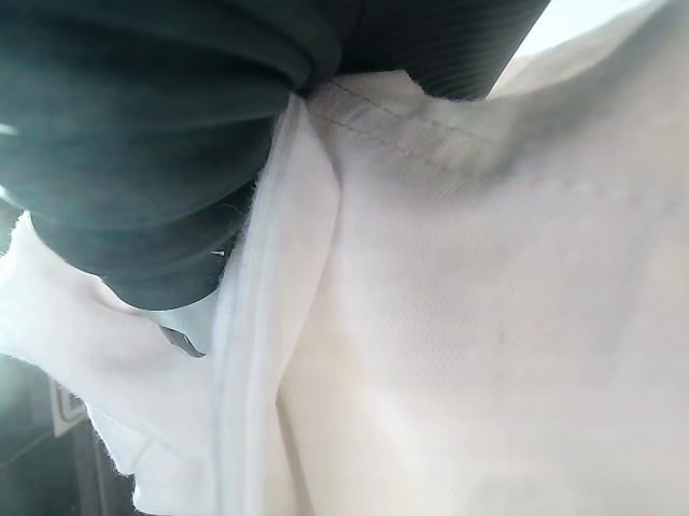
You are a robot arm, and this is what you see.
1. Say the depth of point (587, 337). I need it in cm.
8.4
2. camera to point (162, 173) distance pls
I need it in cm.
5.6
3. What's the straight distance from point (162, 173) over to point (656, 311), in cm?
11.4
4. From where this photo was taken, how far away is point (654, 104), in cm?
7.8
